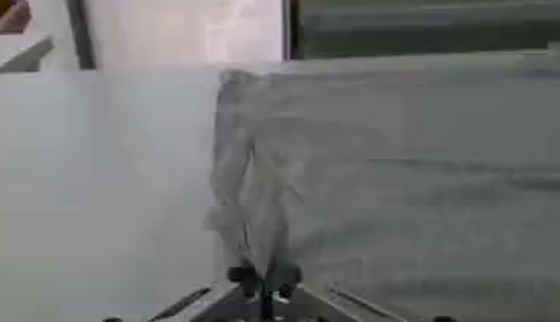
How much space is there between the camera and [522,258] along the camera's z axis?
0.22 meters

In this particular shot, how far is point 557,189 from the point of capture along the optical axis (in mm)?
273

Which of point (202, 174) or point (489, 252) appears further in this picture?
point (202, 174)

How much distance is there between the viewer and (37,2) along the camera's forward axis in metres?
1.65

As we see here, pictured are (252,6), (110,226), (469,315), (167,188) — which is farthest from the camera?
(252,6)

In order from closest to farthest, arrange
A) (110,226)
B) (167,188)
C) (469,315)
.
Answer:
(469,315) < (110,226) < (167,188)

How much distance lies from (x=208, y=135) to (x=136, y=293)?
6.56 inches

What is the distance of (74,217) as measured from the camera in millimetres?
271

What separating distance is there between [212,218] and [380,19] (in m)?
0.84

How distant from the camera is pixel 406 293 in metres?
0.20

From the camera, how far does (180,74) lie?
1.616 feet

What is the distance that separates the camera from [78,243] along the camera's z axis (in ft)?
0.82

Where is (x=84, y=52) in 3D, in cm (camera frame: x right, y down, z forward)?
(-68.8, -38.1, 170.0)

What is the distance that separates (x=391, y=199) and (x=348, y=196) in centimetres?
2.1

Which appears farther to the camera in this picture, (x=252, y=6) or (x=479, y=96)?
(x=252, y=6)

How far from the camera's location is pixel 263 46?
1.70 meters

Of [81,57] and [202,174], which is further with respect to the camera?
[81,57]

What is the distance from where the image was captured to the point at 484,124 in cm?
35.1

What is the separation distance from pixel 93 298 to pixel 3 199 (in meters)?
0.12

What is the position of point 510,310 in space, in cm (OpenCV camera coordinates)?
(8.5, 5.5, 19.6)

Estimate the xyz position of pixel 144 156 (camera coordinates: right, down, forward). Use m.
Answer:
(-0.093, -0.003, 0.336)

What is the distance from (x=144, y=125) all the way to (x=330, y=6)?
0.77 m

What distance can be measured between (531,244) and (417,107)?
0.17 metres
